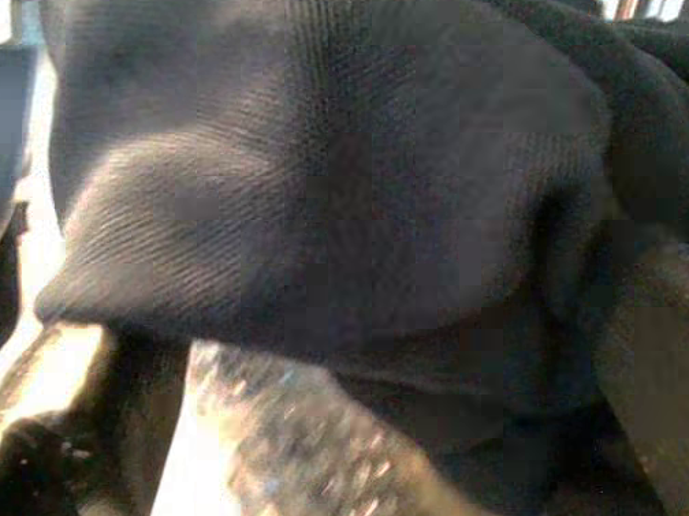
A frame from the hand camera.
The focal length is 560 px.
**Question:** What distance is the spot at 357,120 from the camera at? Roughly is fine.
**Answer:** 6cm

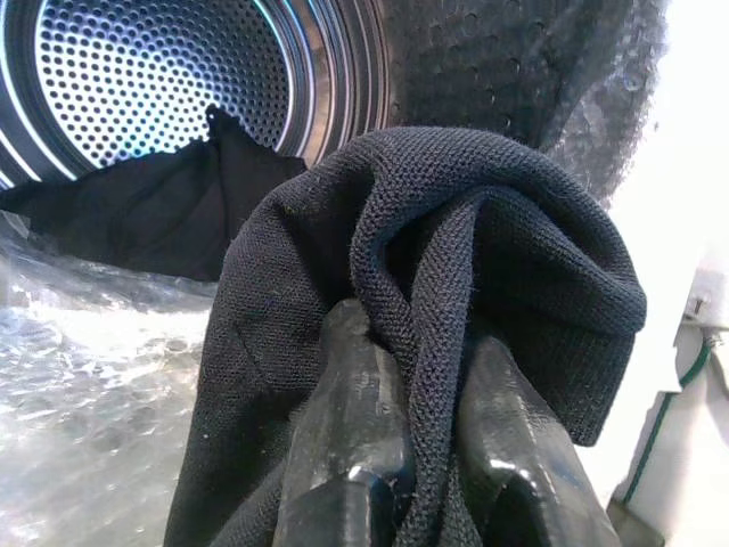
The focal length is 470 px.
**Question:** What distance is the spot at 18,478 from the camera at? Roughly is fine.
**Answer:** 12cm

